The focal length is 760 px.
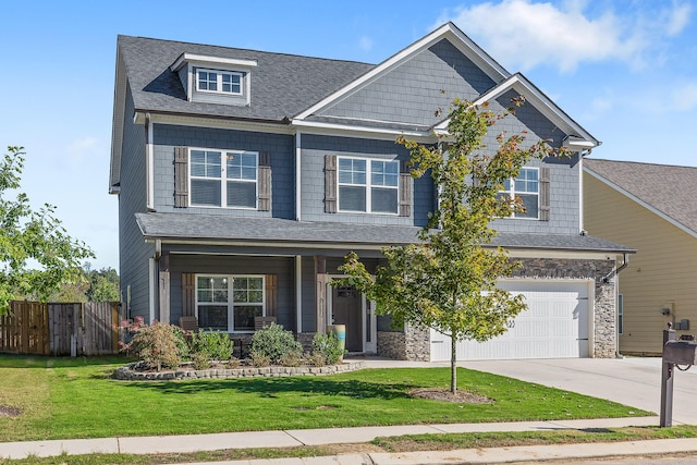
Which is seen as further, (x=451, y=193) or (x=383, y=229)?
(x=383, y=229)

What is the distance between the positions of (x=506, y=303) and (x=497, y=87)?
10240 mm

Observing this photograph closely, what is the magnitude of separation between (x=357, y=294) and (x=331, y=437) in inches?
483

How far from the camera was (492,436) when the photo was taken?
10.4m

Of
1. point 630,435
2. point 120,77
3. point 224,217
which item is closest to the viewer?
point 630,435

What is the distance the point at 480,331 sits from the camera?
1323cm

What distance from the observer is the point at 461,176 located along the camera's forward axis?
13711 mm

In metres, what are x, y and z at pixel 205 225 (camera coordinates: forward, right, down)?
(18.84, -3.56, -0.16)

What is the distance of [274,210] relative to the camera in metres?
20.8

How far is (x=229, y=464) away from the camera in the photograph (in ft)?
28.4

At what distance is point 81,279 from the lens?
41.9 ft

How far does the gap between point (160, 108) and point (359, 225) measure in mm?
6189

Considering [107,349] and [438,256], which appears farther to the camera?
[107,349]

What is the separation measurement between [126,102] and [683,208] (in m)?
19.4

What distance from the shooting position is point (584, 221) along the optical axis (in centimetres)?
3009

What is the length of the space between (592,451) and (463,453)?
181 cm

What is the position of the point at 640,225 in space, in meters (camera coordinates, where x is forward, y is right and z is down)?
(27.16, 10.47, -0.23)

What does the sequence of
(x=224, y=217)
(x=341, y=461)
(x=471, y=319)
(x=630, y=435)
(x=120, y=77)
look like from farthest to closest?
(x=120, y=77) > (x=224, y=217) > (x=471, y=319) > (x=630, y=435) > (x=341, y=461)

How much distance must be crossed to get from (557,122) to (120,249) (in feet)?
54.8

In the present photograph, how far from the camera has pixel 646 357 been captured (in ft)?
77.7

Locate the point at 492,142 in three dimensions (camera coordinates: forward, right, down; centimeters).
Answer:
(2258, 430, -269)

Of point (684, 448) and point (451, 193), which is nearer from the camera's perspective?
point (684, 448)

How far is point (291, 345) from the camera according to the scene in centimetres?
1802
